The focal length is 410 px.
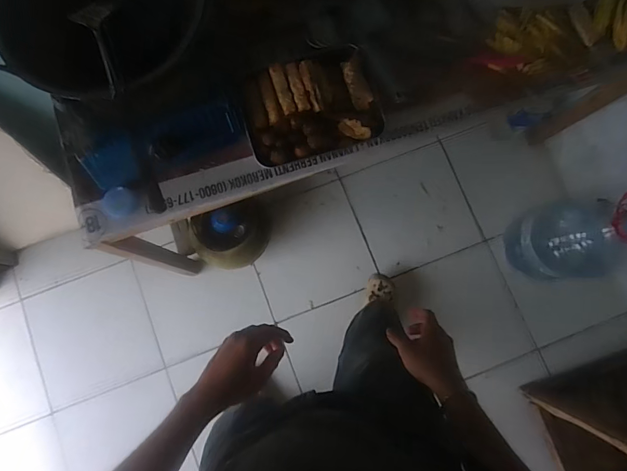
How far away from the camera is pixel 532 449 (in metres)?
1.366

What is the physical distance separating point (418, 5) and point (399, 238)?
31.87 inches

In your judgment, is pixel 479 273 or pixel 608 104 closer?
pixel 608 104

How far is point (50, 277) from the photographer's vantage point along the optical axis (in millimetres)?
1426

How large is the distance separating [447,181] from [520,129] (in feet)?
0.970

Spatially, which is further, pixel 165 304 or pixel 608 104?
pixel 165 304

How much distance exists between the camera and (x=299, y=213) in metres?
1.480

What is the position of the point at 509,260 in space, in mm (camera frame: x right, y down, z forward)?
(660, 82, 1422)

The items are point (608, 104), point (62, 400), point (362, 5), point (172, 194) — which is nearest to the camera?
point (172, 194)

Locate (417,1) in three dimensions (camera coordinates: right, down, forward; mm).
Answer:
(216, -490, 848)

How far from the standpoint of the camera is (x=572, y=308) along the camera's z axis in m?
1.326

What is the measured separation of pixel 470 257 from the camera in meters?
1.480

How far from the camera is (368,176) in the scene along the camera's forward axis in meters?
1.500

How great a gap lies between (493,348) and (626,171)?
677mm

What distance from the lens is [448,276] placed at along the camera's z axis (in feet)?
4.873

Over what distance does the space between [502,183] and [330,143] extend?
102.8cm

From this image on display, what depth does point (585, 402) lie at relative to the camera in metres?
1.251

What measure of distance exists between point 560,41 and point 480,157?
0.725 metres

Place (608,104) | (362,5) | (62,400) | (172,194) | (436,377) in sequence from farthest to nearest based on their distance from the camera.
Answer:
(62,400) → (608,104) → (362,5) → (172,194) → (436,377)

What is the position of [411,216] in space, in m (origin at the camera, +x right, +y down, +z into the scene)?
(0.351, -0.071, 1.496)

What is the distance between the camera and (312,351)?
4.678ft

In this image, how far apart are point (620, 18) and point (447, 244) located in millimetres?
809

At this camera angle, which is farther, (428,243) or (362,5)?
(428,243)
